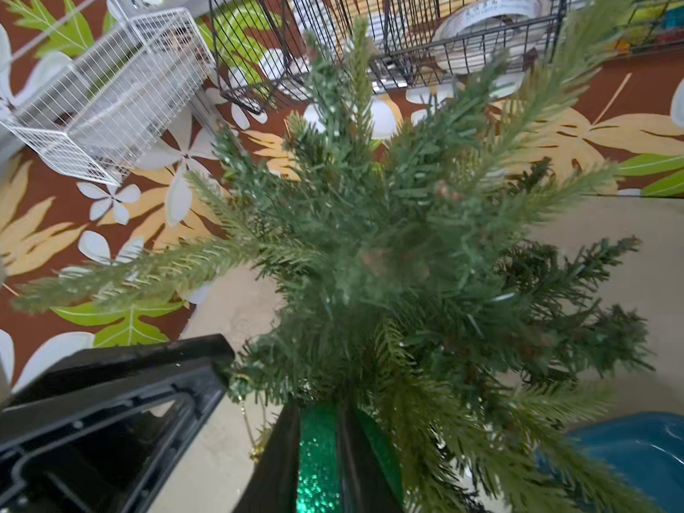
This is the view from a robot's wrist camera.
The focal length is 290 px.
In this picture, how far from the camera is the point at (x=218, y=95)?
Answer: Maybe 59.1cm.
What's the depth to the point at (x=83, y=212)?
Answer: 45.7cm.
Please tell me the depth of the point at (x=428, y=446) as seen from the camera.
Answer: Around 13.5cm.
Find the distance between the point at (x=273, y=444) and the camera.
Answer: Estimated at 7.3cm.
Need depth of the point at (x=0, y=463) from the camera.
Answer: About 8.0cm.
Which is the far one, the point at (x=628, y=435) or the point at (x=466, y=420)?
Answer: The point at (x=628, y=435) is farther.
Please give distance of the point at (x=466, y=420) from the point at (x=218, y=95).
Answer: Best guess: 68.2cm.
